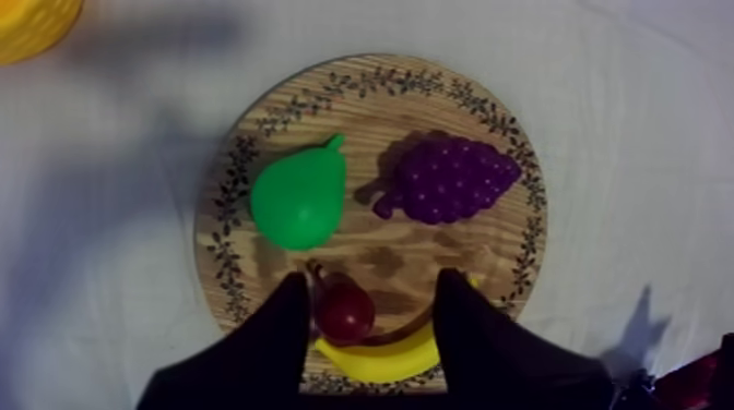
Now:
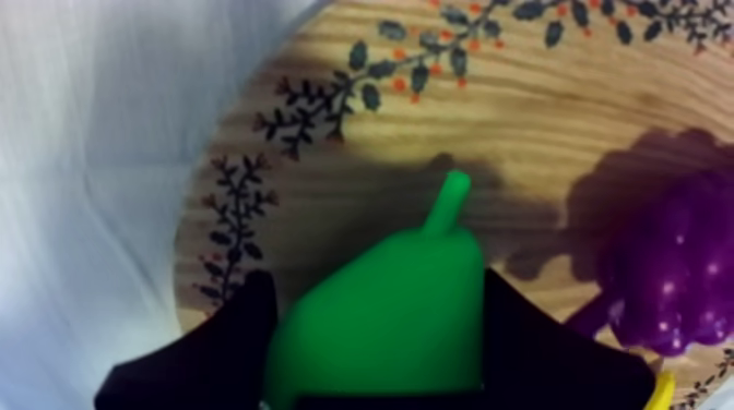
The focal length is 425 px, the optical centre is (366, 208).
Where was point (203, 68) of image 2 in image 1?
[234, 102]
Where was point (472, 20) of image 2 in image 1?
[333, 89]
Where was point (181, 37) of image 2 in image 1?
[227, 89]
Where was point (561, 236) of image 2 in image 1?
[376, 181]
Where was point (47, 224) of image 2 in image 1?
[127, 170]
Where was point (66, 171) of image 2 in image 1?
[152, 141]
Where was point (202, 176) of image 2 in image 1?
[229, 142]
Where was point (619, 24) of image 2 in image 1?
[388, 88]
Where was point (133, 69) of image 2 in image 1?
[203, 98]
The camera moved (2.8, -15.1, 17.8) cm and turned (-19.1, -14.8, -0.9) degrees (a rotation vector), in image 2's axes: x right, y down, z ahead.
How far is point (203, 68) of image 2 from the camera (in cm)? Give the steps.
In image 1: (234, 102)
Lens distortion: too large to triangulate
Estimated depth ≈ 12.2 cm
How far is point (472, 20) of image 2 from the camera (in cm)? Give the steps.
In image 1: (333, 89)
Lens distortion: too large to triangulate
Estimated depth ≈ 10.6 cm
